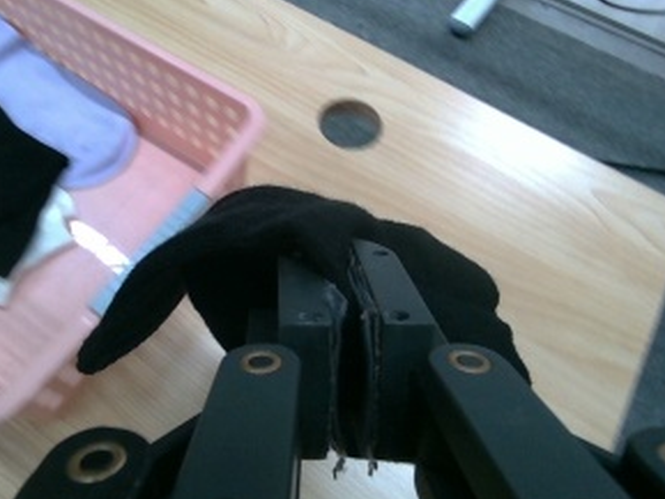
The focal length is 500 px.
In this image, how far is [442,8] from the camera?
135.3cm

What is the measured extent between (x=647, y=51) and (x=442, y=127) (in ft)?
4.182

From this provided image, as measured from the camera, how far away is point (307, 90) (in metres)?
0.398

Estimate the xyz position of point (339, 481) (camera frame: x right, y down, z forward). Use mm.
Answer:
(3, 130, 280)

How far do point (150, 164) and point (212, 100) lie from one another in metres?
0.086

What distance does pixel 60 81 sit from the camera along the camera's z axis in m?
0.355

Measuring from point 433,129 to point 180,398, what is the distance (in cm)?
27.0

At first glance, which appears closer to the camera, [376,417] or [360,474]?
[376,417]

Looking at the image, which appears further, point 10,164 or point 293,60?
point 293,60

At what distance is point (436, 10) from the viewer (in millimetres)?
1347

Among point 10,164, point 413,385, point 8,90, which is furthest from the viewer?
point 8,90

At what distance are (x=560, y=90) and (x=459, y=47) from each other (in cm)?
26.7

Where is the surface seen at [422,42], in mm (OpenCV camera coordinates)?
(224, -524, 1289)

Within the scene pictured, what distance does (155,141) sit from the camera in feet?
1.163

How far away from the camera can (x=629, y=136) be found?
123.1cm

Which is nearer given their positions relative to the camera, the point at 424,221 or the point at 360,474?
the point at 360,474

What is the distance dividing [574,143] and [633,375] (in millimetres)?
993

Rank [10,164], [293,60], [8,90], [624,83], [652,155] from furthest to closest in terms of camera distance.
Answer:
[624,83], [652,155], [293,60], [8,90], [10,164]

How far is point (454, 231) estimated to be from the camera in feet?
1.181

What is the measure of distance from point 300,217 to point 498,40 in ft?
4.539

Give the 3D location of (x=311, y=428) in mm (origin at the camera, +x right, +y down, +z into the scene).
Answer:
(-3, 29, 80)

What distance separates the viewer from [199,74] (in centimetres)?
28.5

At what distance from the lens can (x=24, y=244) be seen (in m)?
0.292
